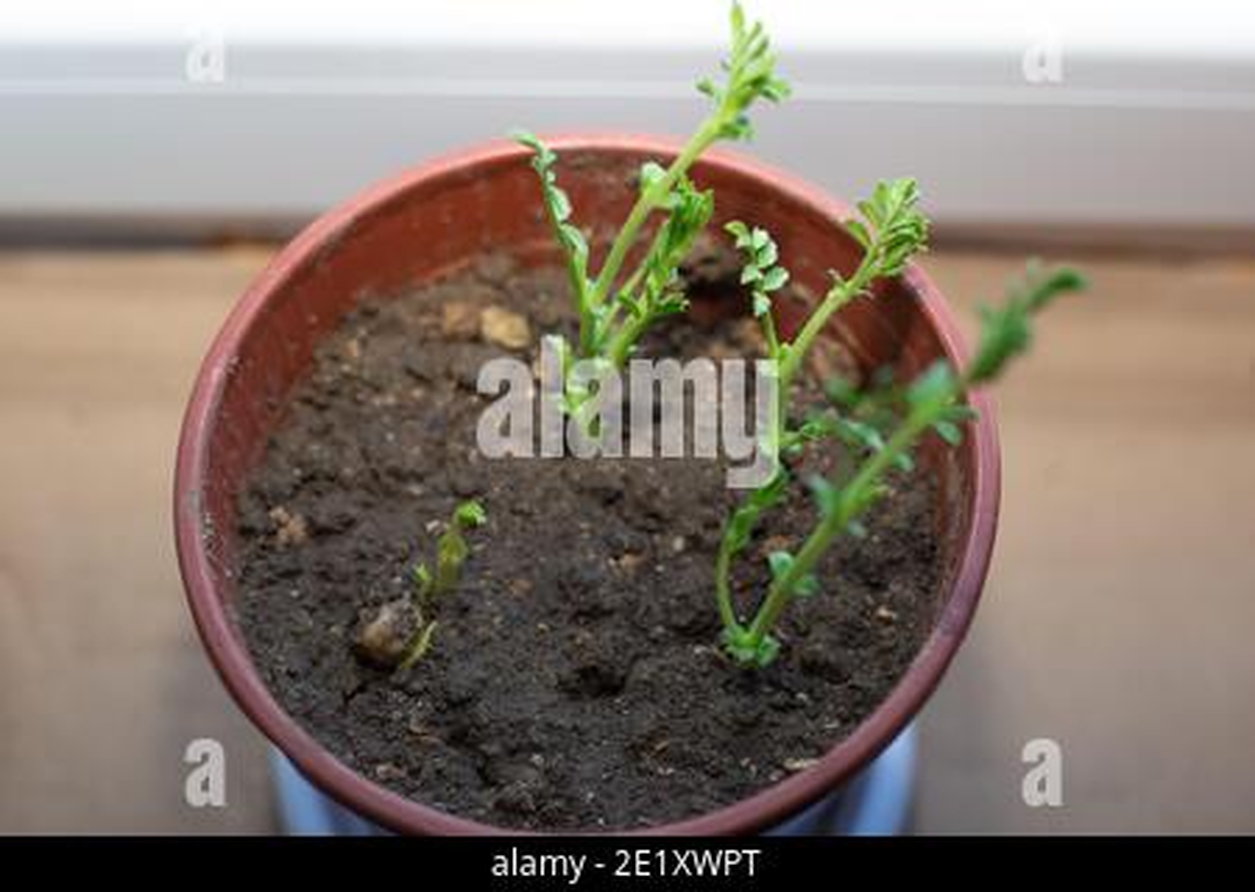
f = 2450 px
Given the pot rim and the terracotta plant pot, return the one closer to the camera.
Answer: pot rim
How distant is the young shoot at (765, 274) from the spot at pixel (879, 575) in inches? Just the number.
Answer: 2.2
checking depth order, the spot at pixel (1228, 561) or the young shoot at (765, 274) nearer the camera?
Answer: young shoot at (765, 274)
What is the depth value of the spot at pixel (1080, 742) in inches? Just the number.
Answer: 20.6
Tell me the distance between the pot rim at (447, 823) and the terracotta plant pot at (455, 235). Answer in inches. Just the number.
Answer: 4.6
Is it the spot at pixel (1181, 299) or the spot at pixel (879, 575) that's farther from the camera?
Answer: spot at pixel (1181, 299)
